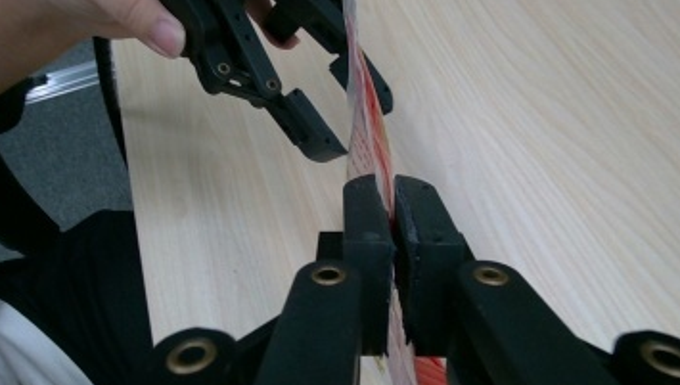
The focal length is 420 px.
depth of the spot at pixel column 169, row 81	40 cm
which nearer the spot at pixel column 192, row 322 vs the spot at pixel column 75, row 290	the spot at pixel column 192, row 322
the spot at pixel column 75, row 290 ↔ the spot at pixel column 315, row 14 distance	33 cm
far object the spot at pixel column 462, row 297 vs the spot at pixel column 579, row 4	the spot at pixel column 579, row 4
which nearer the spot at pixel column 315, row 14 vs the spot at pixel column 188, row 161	the spot at pixel column 315, row 14
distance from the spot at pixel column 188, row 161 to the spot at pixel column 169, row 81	10 cm
